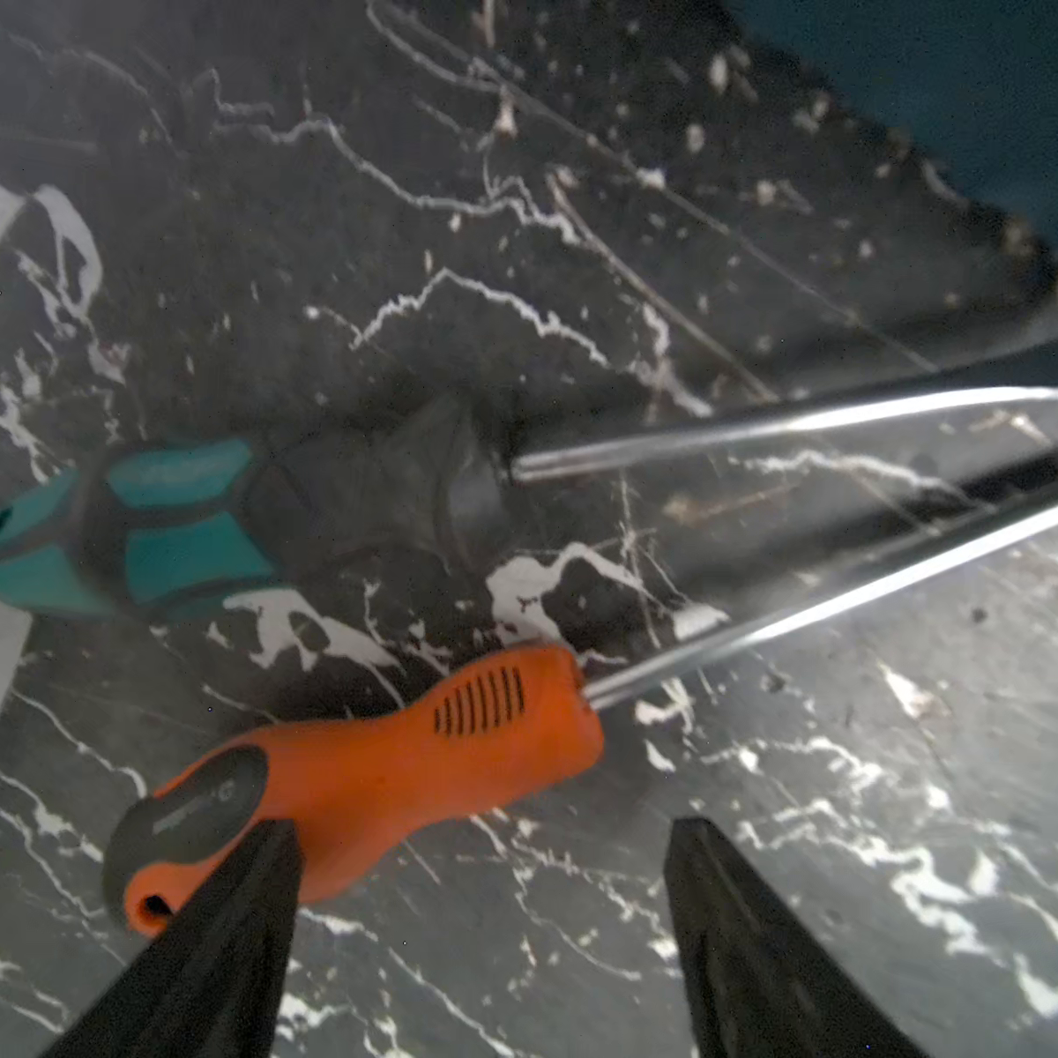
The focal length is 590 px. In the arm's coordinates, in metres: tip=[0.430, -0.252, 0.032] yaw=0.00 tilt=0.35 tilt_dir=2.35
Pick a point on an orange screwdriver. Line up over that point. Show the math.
Orange screwdriver: at (392, 779)
Going straight down, the gripper lands at: (513, 773)
Offset right in the picture ≈ -0.015 m
Offset up in the picture ≈ 0.011 m
Picture right, in the arm's axes = (cos(yaw), sin(yaw)) = (cos(0.00), sin(0.00)) = (1.000, 0.000)
Picture up, in the arm's axes = (-sin(yaw), cos(yaw)) = (0.000, 1.000)
Move = offset right × picture right + offset up × picture up = -0.015 × (1.000, 0.000) + 0.011 × (0.000, 1.000) = (-0.015, 0.011) m
Goal = tip + move = (0.430, -0.252) + (-0.015, 0.011) = (0.415, -0.241) m
Length of the move = √((-0.015)² + 0.011²) = 0.019 m
Lined up already (within 0.02 m)? 0.019 < 0.02, so yes
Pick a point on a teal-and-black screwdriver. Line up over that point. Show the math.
Teal-and-black screwdriver: at (173, 532)
Going straight down, the gripper lands at: (513, 773)
Offset right in the picture ≈ -0.045 m
Offset up in the picture ≈ 0.049 m
Picture right, in the arm's axes = (cos(yaw), sin(yaw)) = (cos(0.00), sin(0.00)) = (1.000, 0.000)
Picture up, in the arm's axes = (-sin(yaw), cos(yaw)) = (0.000, 1.000)
Move = offset right × picture right + offset up × picture up = -0.045 × (1.000, 0.000) + 0.049 × (0.000, 1.000) = (-0.045, 0.049) m
Goal = tip + move = (0.430, -0.252) + (-0.045, 0.049) = (0.385, -0.203) m
Length of the move = √((-0.045)² + 0.049²) = 0.067 m
Lined up already (within 0.02 m)? 0.067 ≥ 0.02, so no
